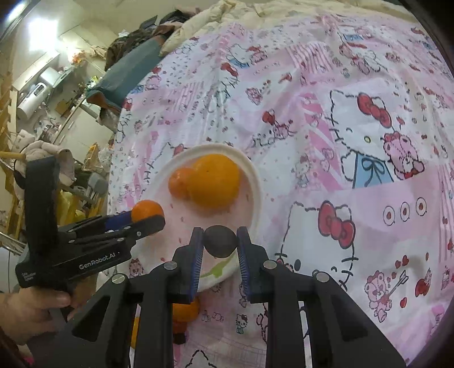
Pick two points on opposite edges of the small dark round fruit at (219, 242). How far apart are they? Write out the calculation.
Real size ≈ 2.4 cm
Edges: (219, 258), (221, 225)
Size in the image = √((221 − 219)² + (258 − 225)²) = 33 px
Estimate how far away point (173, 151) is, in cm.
30.9
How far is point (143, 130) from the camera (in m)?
0.383
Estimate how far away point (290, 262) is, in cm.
13.4
